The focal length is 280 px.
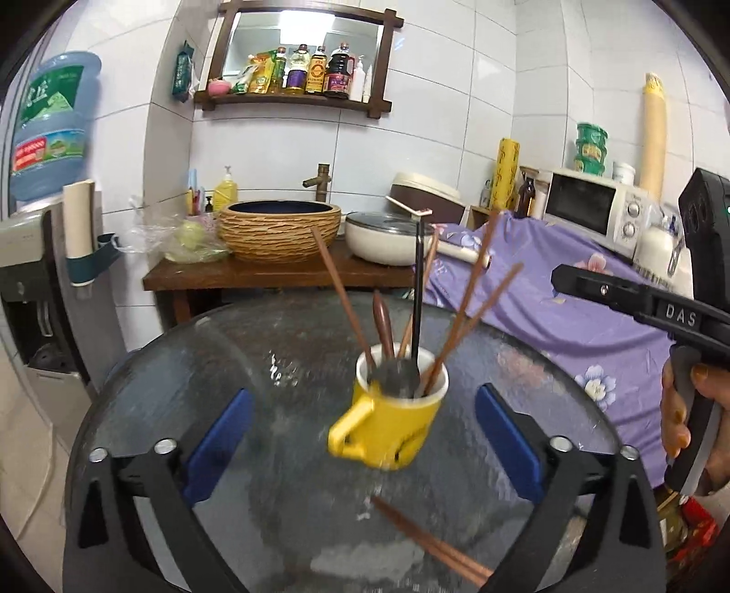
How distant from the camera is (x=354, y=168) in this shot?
1053mm

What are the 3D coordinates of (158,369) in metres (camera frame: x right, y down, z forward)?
(-0.302, 0.092, 0.321)

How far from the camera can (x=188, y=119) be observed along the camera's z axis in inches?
27.93

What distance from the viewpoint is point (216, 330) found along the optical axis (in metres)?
0.434

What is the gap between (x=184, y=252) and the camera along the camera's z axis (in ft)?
2.095

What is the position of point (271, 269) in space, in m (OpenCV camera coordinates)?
(-0.247, -0.098, 0.710)

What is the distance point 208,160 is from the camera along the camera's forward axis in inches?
33.95

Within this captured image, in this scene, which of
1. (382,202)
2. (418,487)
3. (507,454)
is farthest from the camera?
(382,202)

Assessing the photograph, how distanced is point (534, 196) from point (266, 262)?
107.3 centimetres

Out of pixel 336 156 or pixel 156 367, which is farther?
pixel 336 156

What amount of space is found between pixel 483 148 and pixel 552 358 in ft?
3.468

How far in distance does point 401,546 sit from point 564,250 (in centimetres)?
98.4

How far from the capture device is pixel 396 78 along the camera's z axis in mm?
894

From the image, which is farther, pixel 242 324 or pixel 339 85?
pixel 339 85

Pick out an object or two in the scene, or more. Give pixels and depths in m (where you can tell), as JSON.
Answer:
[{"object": "round glass table", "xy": [183, 364]}, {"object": "yellow mug", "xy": [388, 415], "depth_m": 0.216}]

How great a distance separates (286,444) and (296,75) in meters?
1.094

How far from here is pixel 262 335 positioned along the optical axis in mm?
445

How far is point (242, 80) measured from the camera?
0.678 m
